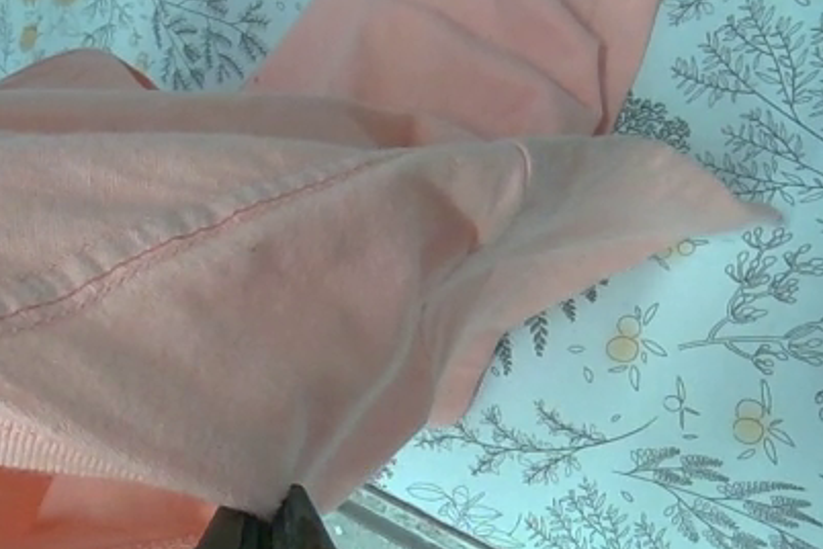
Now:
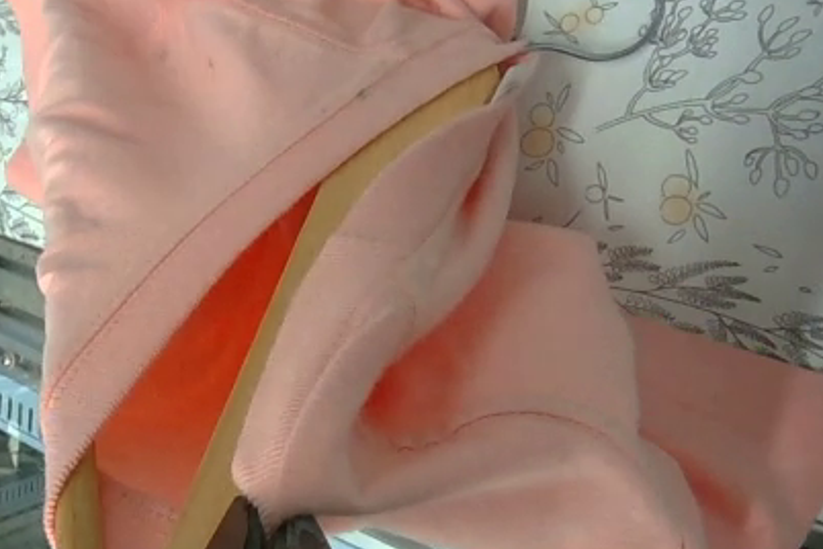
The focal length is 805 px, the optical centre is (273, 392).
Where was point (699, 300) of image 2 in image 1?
[763, 515]
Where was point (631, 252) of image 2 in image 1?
[702, 461]
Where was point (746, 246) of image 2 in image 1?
[812, 474]
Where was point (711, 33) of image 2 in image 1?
[792, 282]
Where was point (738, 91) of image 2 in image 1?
[813, 336]
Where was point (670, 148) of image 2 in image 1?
[747, 375]
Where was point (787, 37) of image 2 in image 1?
out of view
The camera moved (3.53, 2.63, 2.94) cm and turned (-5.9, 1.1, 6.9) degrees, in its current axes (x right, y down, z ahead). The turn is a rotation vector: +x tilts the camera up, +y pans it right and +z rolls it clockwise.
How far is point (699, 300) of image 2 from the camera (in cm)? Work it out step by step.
Same point in image 1: (763, 515)
Lens distortion: small
Corrected for the turn = (763, 515) rotated by (5.9, -1.1, -6.9) degrees = (745, 373)
Disparity in y = 373 - 300 = 73 px
Pixels from centre = 373 - 392 = -19 px
Depth = (focal length * move down - pixels from centre * move ahead) / disparity = (805 * 2.63 - (-19) * 2.94) / 73 = (2117.15 - (-55.86)) / 73 = 2173.01 / 73 = 29.8 cm
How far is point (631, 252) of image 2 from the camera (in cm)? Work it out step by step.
Same point in image 1: (702, 461)
Lens distortion: small
Corrected for the turn = (702, 461) rotated by (5.9, -1.1, -6.9) degrees = (682, 327)
Disparity in y = 327 - 252 = 75 px
Pixels from centre = 327 - 392 = -65 px
Depth = (focal length * move down - pixels from centre * move ahead) / disparity = (805 * 2.63 - (-65) * 2.94) / 75 = (2117.15 - (-191.1)) / 75 = 2308.25 / 75 = 30.8 cm
